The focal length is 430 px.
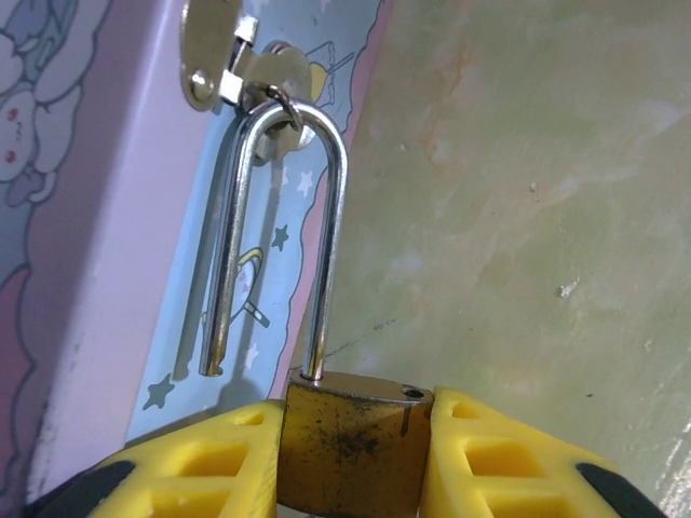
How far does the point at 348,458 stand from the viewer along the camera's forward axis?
77 mm

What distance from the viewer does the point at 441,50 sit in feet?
0.387

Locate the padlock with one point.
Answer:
(348, 437)

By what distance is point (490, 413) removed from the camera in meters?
0.082

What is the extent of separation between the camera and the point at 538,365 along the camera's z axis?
0.335 ft

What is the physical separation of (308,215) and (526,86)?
0.065 meters

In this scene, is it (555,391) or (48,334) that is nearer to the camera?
(48,334)

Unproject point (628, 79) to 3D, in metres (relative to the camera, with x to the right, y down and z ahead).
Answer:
(0.068, -0.043, 0.101)

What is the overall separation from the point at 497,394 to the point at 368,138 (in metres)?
0.077

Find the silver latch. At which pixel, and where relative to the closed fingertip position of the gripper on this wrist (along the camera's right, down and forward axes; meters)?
(221,59), offset (-0.019, -0.058, -0.035)

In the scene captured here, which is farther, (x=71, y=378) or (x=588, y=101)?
(x=588, y=101)

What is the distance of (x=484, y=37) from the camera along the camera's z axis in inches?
4.49

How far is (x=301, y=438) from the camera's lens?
8.0 cm

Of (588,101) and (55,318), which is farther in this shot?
(588,101)

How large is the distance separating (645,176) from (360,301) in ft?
0.249

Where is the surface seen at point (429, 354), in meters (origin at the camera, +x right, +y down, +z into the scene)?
(0.022, 0.025, 0.111)

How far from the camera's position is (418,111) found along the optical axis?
4.67 inches

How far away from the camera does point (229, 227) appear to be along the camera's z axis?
0.068 metres
